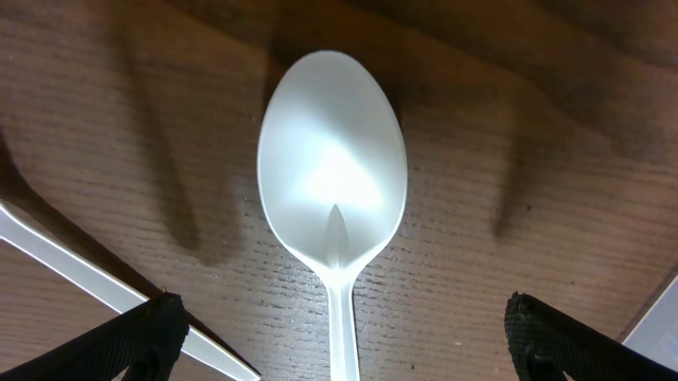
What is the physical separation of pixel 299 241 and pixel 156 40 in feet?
0.198

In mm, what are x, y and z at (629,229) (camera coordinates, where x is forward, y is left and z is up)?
(109, -93, -12)

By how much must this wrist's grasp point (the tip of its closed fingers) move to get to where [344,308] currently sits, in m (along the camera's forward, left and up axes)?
(0.020, -0.002, -0.006)

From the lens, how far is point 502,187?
3.97 inches

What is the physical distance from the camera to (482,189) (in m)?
0.101

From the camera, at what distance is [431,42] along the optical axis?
0.082 meters

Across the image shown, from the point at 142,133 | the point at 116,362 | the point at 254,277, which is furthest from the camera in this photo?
the point at 254,277

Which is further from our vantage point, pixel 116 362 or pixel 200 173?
pixel 200 173

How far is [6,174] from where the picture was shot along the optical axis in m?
0.092

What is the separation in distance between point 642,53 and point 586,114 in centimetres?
1.8

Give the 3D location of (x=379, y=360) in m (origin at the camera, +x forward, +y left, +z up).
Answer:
(0.134, -0.015, -0.066)

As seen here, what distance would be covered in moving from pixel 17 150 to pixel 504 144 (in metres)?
0.132

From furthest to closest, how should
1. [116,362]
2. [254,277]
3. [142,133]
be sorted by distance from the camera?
[254,277], [142,133], [116,362]

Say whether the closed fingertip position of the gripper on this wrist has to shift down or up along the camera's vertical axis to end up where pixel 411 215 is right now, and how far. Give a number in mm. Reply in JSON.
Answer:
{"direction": "up", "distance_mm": 26}

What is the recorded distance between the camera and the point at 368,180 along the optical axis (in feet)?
0.280

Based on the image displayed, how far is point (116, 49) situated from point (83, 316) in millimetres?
94

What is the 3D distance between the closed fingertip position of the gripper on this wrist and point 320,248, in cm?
1.9

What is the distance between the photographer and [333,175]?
0.085 m

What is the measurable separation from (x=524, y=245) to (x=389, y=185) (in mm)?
57

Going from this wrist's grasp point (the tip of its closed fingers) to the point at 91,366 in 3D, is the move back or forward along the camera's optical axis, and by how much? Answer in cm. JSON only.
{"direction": "back", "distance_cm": 3.3}

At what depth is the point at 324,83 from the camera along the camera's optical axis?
0.072 metres

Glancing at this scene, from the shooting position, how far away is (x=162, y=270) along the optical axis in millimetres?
110

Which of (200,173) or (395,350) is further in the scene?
(395,350)

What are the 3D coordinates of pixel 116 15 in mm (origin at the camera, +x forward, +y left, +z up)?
(77, 51, 40)

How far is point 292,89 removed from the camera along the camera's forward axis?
2.89 inches

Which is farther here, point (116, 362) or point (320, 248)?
point (320, 248)

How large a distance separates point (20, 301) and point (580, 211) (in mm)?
184
